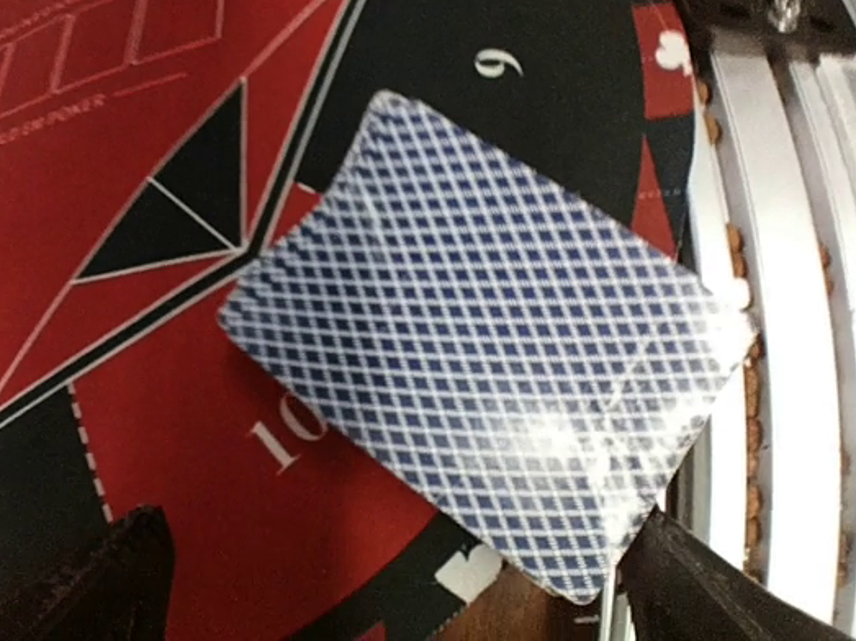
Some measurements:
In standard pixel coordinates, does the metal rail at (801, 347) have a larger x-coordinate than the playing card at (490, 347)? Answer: Yes
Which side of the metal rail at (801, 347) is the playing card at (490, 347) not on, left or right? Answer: Right
